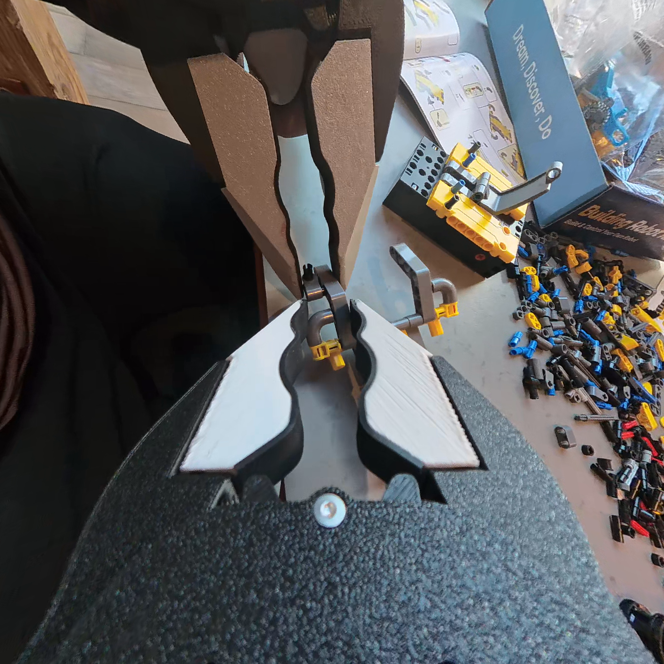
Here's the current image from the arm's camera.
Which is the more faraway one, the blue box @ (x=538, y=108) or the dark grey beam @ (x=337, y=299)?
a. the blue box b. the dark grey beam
a
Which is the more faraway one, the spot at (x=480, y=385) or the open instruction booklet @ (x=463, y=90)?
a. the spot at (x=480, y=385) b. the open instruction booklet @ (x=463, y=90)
b
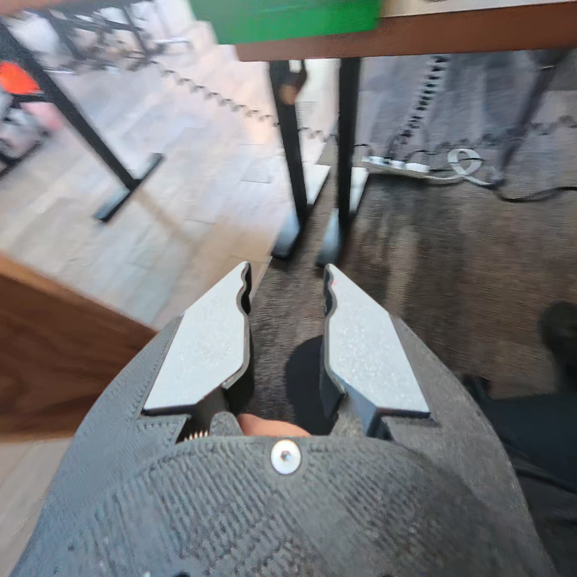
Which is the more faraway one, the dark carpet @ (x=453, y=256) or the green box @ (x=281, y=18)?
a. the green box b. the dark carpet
b
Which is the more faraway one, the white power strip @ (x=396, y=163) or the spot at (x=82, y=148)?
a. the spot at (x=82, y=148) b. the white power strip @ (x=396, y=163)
a
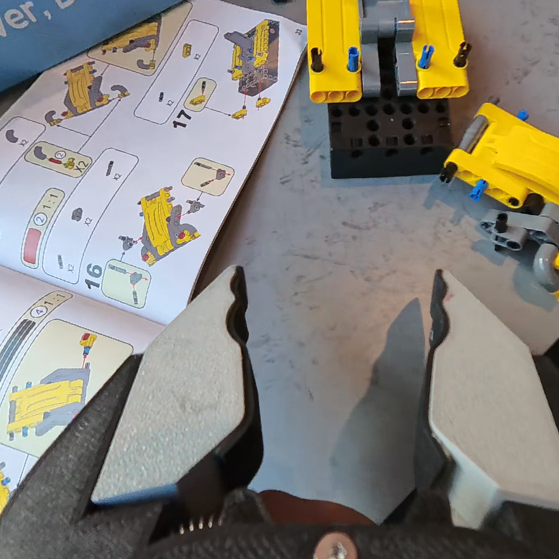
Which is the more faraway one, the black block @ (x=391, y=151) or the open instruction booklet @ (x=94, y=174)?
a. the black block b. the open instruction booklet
b
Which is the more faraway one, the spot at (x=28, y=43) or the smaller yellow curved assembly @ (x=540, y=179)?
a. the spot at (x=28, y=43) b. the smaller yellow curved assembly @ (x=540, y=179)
a
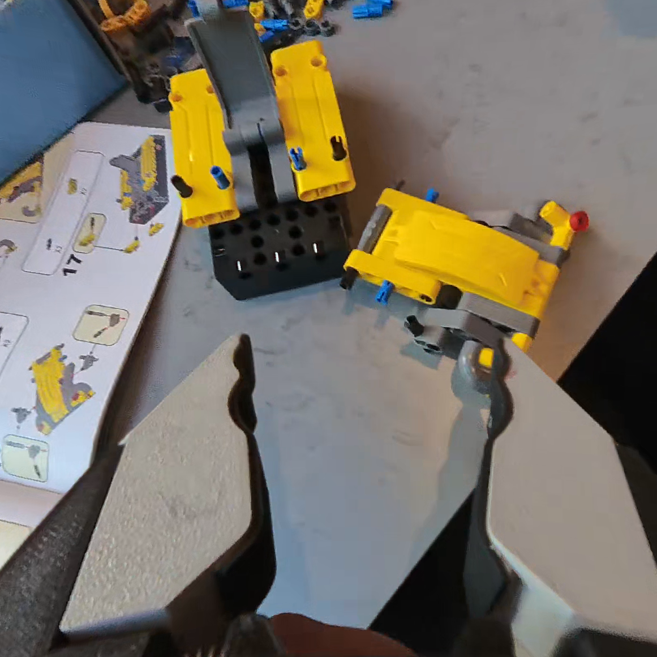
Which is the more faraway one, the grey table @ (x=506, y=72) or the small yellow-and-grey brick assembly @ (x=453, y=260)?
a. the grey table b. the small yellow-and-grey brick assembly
a
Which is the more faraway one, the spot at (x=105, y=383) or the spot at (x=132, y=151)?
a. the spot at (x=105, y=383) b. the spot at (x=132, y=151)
b
